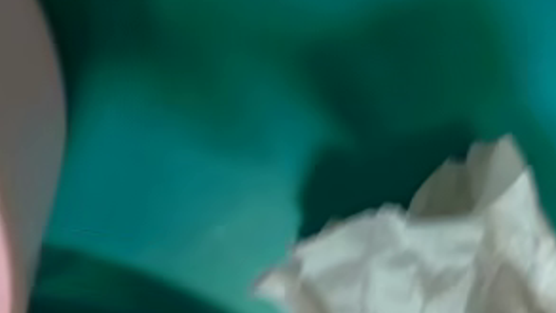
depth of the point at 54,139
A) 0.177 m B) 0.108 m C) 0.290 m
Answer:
B)
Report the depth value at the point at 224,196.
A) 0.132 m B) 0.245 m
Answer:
A)
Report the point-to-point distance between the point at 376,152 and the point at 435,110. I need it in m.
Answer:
0.015 m
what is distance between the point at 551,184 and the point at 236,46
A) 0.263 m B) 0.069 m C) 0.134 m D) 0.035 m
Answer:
B)
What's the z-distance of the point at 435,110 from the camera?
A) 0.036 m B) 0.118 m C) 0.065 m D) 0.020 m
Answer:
B)
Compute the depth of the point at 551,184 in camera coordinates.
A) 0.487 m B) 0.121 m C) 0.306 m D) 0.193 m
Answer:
B)
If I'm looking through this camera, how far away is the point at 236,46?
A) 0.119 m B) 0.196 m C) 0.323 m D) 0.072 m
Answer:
A)
